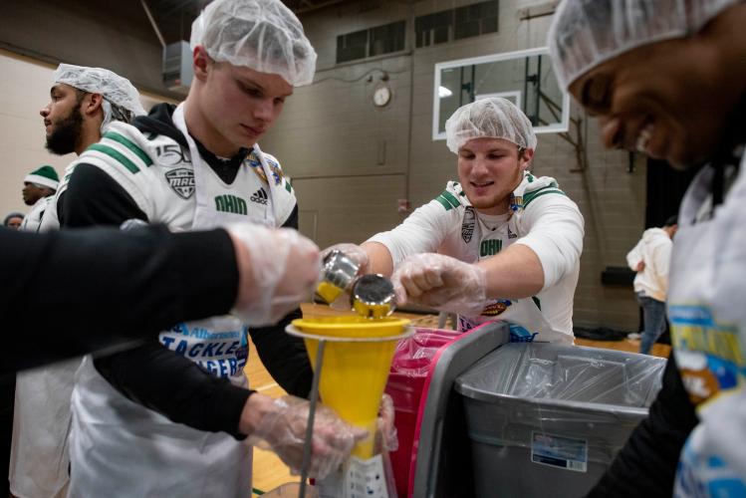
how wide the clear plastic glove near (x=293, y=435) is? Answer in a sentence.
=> The breadth of the clear plastic glove near (x=293, y=435) is about 0.15 metres.
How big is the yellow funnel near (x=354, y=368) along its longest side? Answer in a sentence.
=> The true length of the yellow funnel near (x=354, y=368), not its pixel size, is 0.30 metres.
